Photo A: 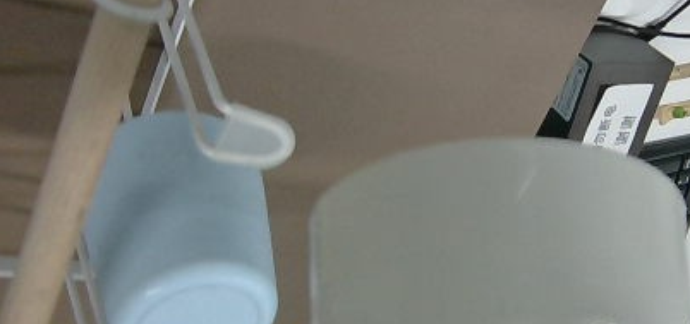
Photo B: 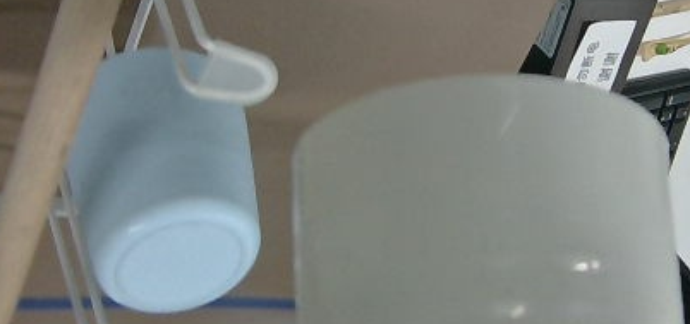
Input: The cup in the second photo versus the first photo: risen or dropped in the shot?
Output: risen
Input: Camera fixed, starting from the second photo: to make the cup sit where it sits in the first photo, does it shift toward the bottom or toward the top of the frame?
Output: toward the bottom
